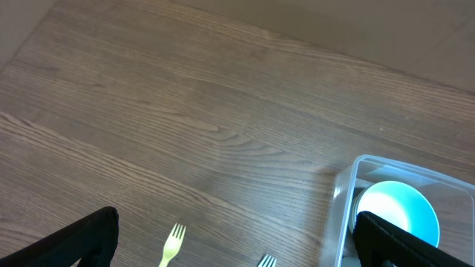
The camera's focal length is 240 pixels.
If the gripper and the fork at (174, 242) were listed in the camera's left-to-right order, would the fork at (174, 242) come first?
Yes.
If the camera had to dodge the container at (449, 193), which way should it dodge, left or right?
Left.
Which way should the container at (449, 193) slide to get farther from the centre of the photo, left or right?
Right.
